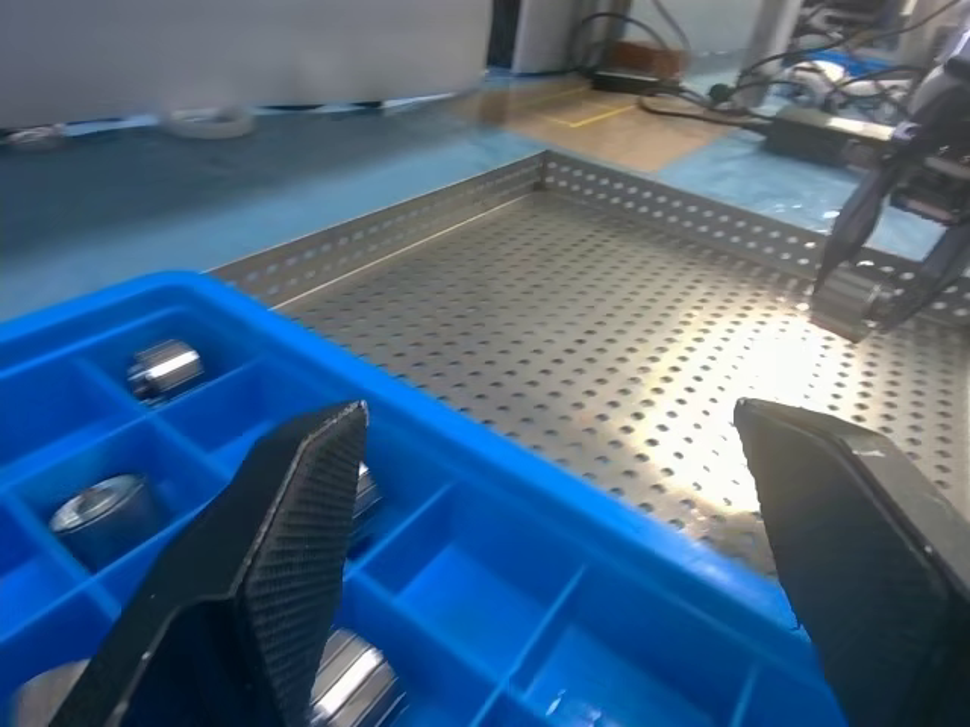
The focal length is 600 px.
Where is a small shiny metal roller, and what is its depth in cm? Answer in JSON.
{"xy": [162, 370], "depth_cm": 26.2}
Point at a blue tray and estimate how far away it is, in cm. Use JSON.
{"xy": [520, 599], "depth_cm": 22.2}
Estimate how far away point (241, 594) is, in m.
0.060
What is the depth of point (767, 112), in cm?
100.6
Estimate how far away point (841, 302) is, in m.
0.285
